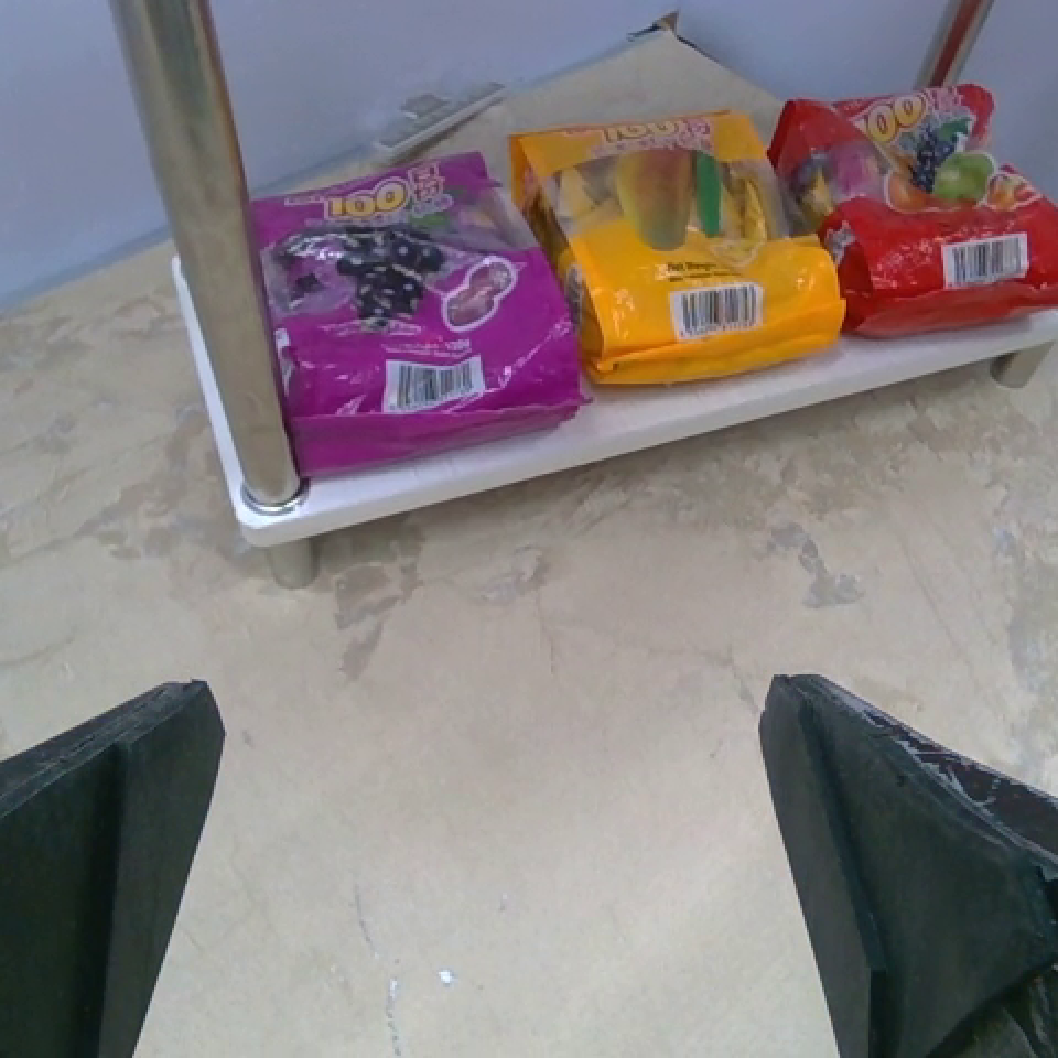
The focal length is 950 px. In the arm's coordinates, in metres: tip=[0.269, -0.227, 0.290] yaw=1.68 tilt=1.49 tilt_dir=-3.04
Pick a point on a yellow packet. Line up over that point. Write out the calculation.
Yellow packet: pixel (649, 197)
Going straight down, the gripper lands at: (474, 1035)
Gap right in the picture: about 0.068 m
Gap up in the picture: about 0.339 m
Picture right, in the arm's axes = (cos(yaw), sin(yaw)) = (cos(1.68), sin(1.68)) = (-0.109, 0.994)
Picture up, in the arm's axes = (-sin(yaw), cos(yaw)) = (-0.994, -0.109)
Move = gap right * picture right + gap up * picture up = 0.068 * (-0.109, 0.994) + 0.339 * (-0.994, -0.109) = (-0.344, 0.031) m
Target = tip + move = (0.269, -0.227) + (-0.344, 0.031) = (-0.075, -0.196) m
Distance to move = sqrt((-0.344)^2 + 0.031^2) = 0.345 m
Lined up before the move (within 0.02 m)? 0.345 >= 0.02, so no
